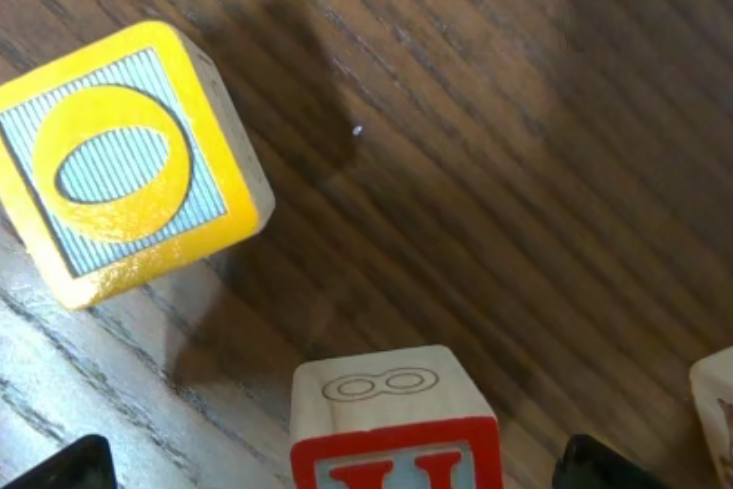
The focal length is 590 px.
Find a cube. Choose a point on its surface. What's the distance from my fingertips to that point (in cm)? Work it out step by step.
Where the fingertips would meet: at (324, 471), depth ≈ 9.5 cm
Cube: at (114, 151), depth ≈ 7.4 cm
Forward = object depth − fingertip depth = 7.4 − 9.5 = -2.1 cm
Right of the fingertips ≈ -2.6 cm
Down from the fingertips ≈ -4.8 cm
Distance = √(forward² + right² + down²) = √((-2.1)² + (-2.6)² + (-4.8)²) = 5.8 cm
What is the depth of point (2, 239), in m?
0.106
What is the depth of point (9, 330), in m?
0.109
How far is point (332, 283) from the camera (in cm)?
10.9
